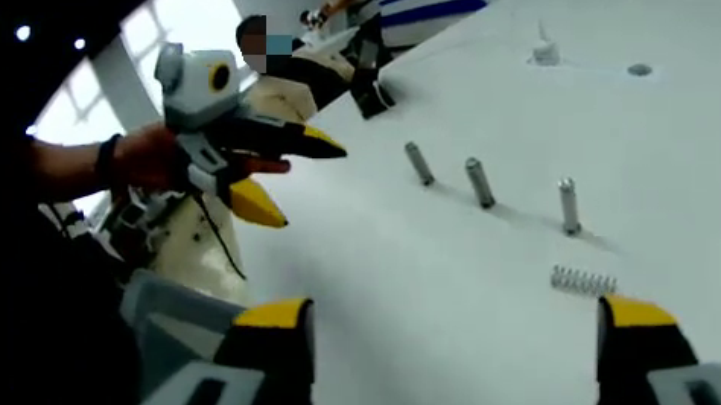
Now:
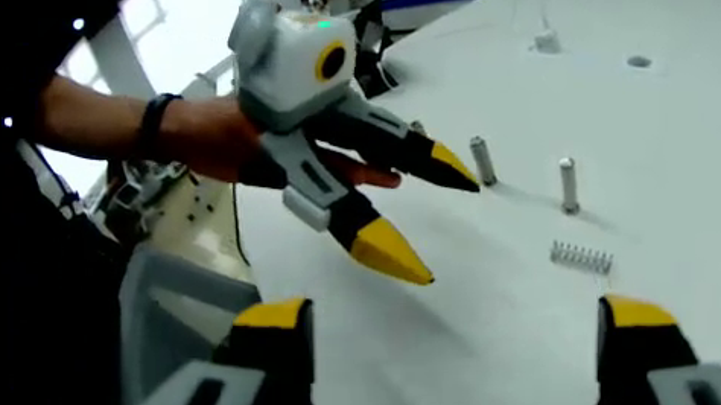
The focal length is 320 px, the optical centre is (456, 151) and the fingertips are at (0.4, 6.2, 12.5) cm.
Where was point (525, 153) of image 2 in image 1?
[524, 172]
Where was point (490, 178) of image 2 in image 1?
[488, 200]
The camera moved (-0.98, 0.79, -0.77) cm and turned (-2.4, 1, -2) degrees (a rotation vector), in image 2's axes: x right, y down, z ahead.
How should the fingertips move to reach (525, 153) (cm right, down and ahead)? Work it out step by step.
Match in image 1: (524, 172)
Lens distortion: small
Without the rotation = (524, 172) rotated by (2.4, -1, 2) degrees = (518, 161)
Parallax in y = 161 - 153 = 8 px, too small to triangulate
Depth ≈ 35.7 cm
Right of the camera ≈ 7.8 cm
Down from the camera ≈ 0.1 cm
Offset = (right, down, depth) - fingertips = (7.8, 0.1, 35.7) - (0.4, 6.2, 12.5) = (7.4, -6.1, 23.2) cm
Between the fingers? no
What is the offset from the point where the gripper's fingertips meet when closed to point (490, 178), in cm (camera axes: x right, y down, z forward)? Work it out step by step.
Match in image 1: (488, 200)
Lens distortion: small
Without the rotation = (488, 200) rotated by (2.4, -1, 2) degrees = (481, 187)
Parallax in x = 481 - 490 = -9 px, too small to triangulate
Depth ≈ 32.9 cm
Right of the camera = (x - centre x) · depth / focal length = (490 - 456) · 32.9 / 320 = 3.5 cm
Down from the camera = (y - centre y) · depth / focal length = (178 - 151) · 32.9 / 320 = 2.8 cm
Offset = (right, down, depth) - fingertips = (3.5, 2.8, 32.9) - (0.4, 6.2, 12.5) = (3.1, -3.4, 20.4) cm
Between the fingers? no
